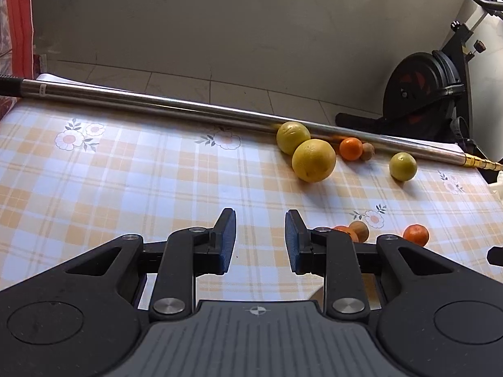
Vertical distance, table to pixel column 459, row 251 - 0.000 metres
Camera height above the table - 0.269 metres
